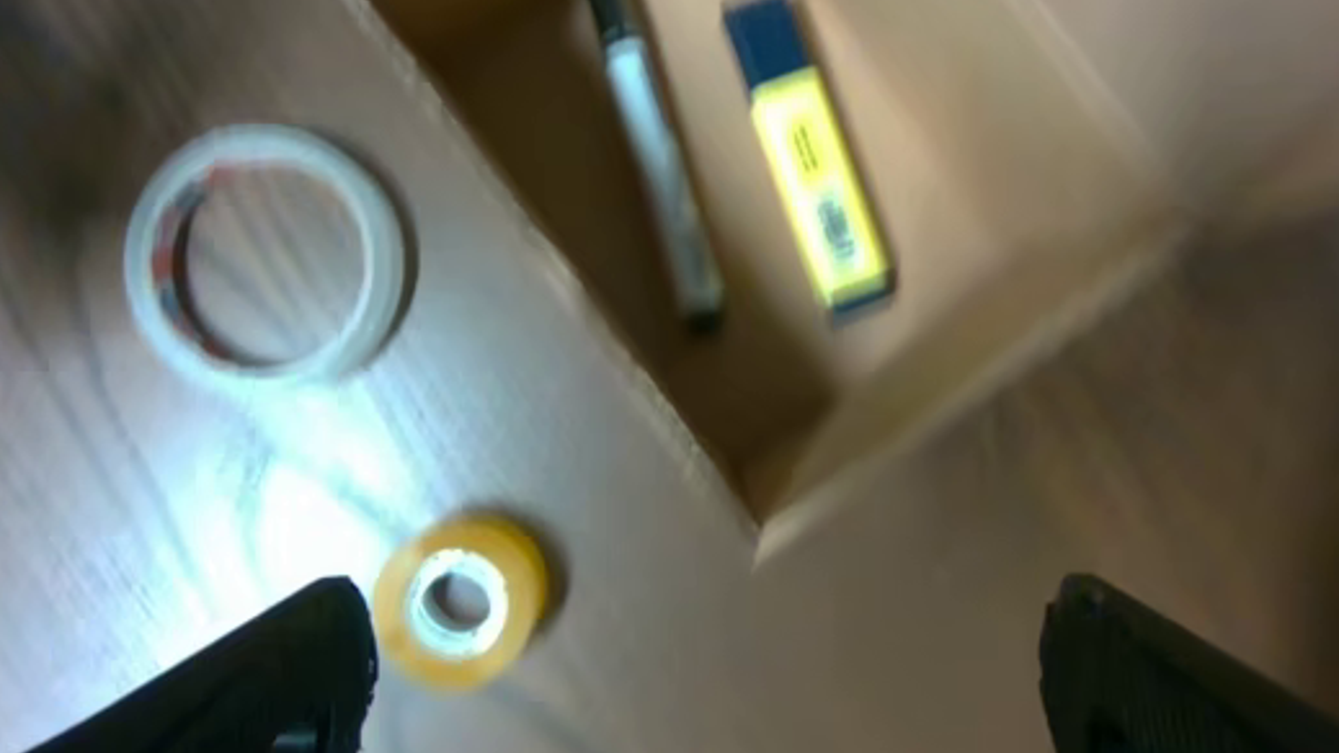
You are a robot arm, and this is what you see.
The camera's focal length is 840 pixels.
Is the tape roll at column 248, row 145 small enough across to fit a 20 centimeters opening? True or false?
True
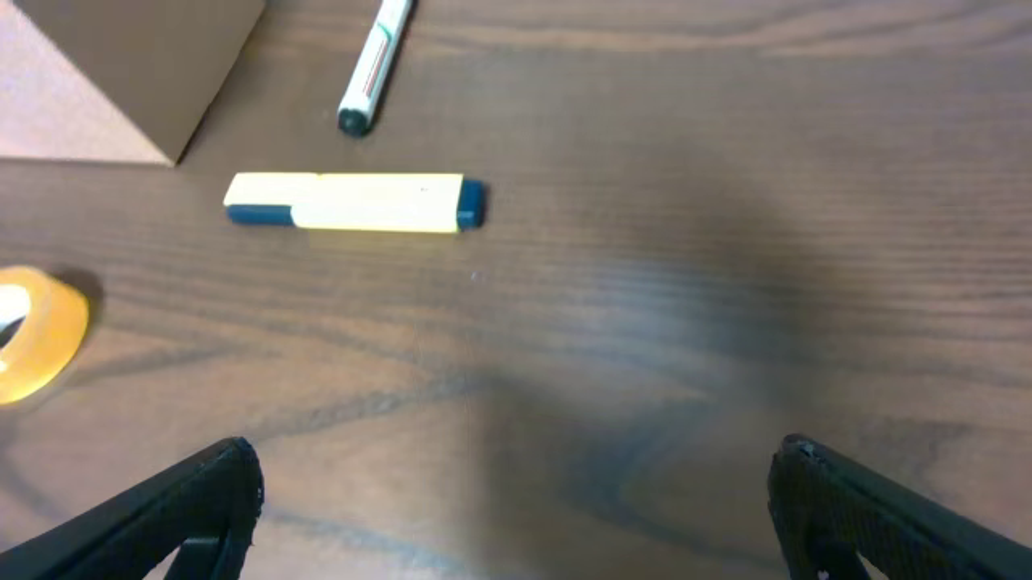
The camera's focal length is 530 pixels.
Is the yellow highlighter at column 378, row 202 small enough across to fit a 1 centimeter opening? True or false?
False
